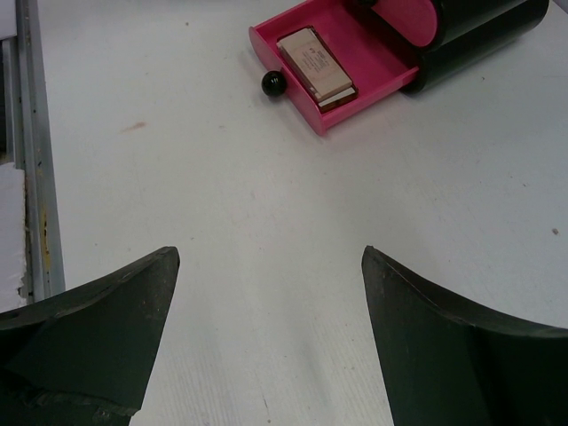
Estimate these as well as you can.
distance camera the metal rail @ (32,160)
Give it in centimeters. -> 41.9 centimeters
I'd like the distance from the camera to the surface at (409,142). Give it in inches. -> 15.6 inches
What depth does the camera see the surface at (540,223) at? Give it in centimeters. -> 34.9 centimeters
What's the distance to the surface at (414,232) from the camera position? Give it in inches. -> 13.9 inches
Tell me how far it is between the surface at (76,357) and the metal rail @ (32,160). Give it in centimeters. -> 44.0 centimeters
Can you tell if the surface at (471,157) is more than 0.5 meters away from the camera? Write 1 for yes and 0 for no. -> 0
